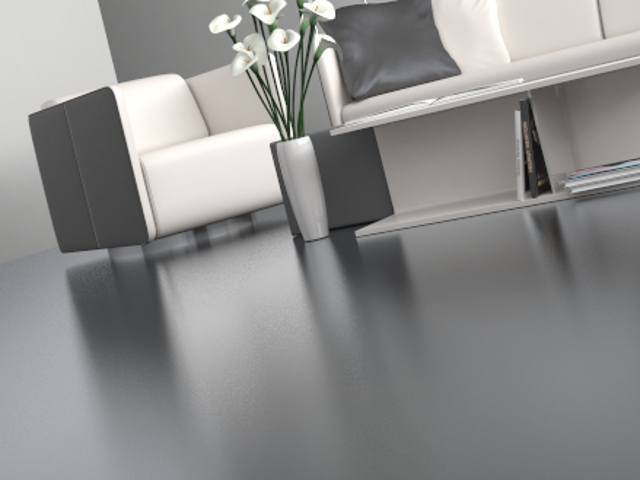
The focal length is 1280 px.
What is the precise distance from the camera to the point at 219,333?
255 centimetres

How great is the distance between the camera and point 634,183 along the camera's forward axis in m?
3.34

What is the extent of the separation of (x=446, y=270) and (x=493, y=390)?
1075mm

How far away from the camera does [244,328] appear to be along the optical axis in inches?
99.6

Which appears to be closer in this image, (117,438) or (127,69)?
(117,438)

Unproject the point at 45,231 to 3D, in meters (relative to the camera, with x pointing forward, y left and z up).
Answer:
(6.96, 1.50, 0.05)

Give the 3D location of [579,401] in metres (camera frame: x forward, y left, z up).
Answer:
(1.46, -0.28, -0.17)

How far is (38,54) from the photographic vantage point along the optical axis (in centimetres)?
710

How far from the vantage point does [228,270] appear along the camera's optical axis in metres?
3.66

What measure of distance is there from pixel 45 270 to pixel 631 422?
4296 millimetres

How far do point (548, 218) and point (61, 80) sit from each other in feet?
15.3

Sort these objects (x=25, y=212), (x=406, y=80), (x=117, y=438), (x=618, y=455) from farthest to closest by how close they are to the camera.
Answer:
1. (x=25, y=212)
2. (x=406, y=80)
3. (x=117, y=438)
4. (x=618, y=455)

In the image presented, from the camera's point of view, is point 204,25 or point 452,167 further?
point 204,25

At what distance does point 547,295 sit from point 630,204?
953 millimetres

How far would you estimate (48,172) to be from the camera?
5352mm

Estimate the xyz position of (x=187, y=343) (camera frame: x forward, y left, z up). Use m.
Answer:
(2.51, 0.26, -0.20)

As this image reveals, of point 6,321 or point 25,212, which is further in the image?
point 25,212

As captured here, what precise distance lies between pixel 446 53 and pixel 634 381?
4.50 meters

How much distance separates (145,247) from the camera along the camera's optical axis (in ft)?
16.6

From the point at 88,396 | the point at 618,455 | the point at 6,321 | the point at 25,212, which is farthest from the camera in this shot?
the point at 25,212

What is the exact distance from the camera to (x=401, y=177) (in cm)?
394

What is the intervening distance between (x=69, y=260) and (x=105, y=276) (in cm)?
130

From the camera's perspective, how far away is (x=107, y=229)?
16.5ft
